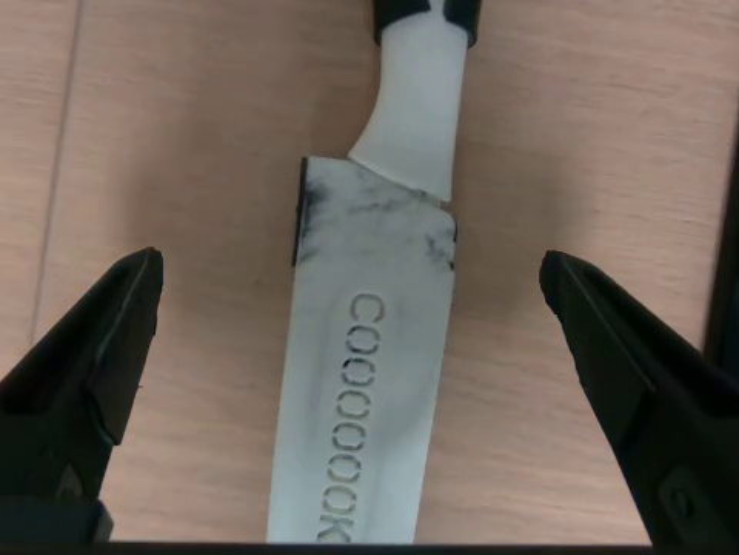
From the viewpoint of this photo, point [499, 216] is 15 centimeters away.
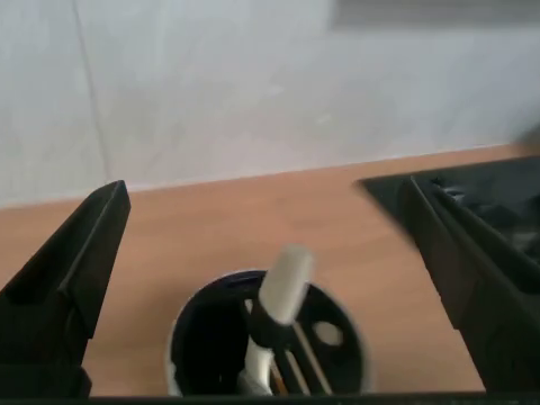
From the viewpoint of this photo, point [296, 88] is 71 centimeters away.
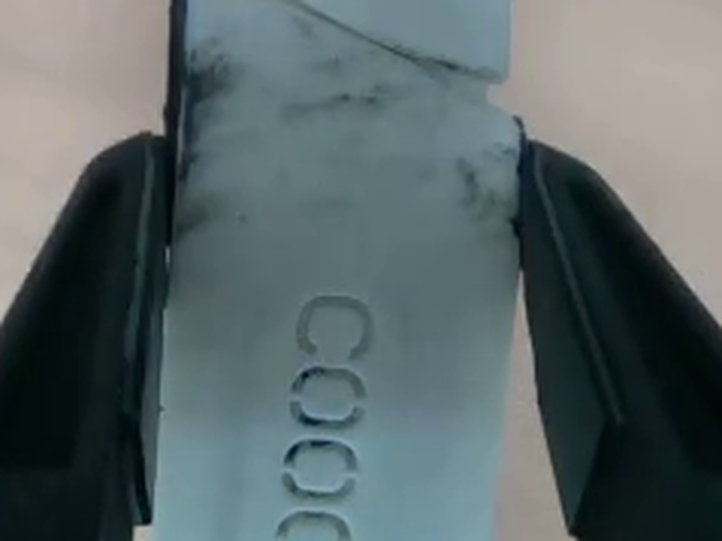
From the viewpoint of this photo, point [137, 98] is 39 centimeters away.
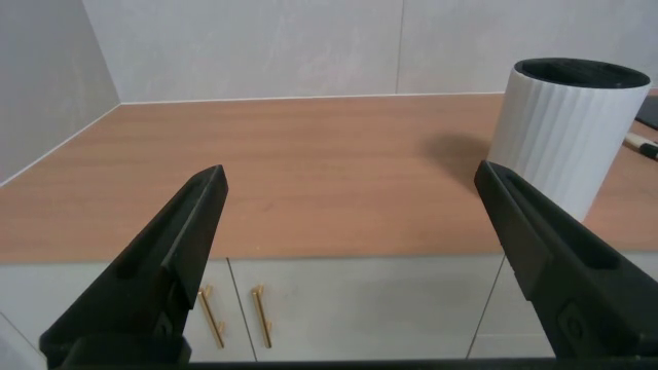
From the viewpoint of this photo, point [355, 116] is 79 centimeters away.
